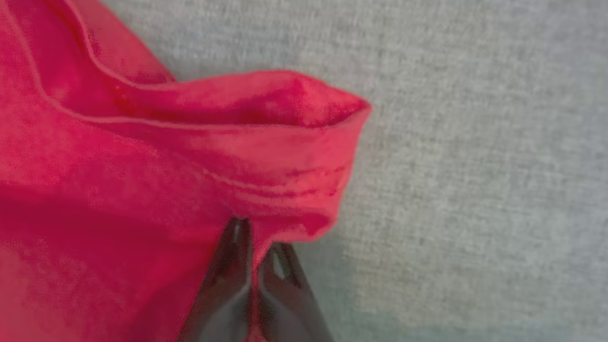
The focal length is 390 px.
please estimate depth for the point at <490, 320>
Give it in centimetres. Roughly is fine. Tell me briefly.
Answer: Depth: 10 cm.
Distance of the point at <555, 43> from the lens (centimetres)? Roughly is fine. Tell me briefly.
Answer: Looks like 10 cm.
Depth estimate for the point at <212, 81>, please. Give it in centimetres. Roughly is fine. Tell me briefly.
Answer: Maybe 8 cm.
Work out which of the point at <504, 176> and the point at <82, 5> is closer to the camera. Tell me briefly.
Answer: Looks like the point at <82, 5>.
